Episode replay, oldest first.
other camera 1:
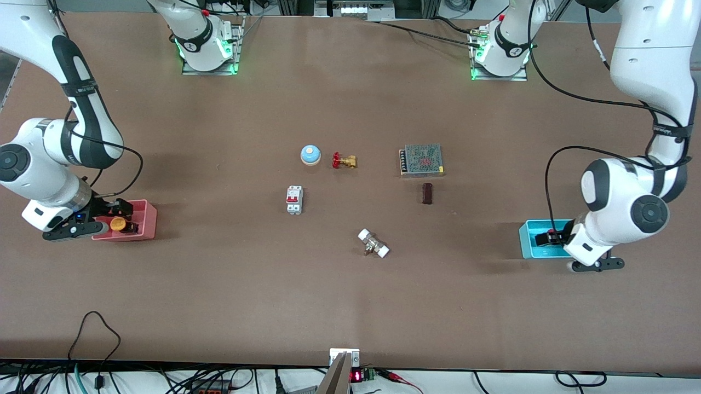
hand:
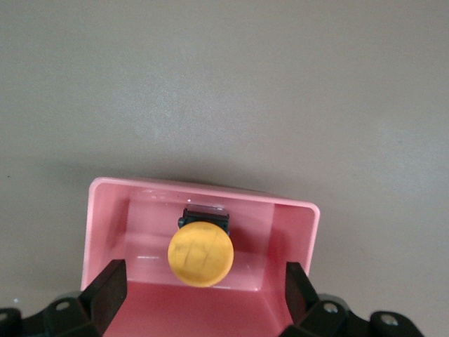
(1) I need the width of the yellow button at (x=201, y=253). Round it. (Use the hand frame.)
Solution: About 4 centimetres.
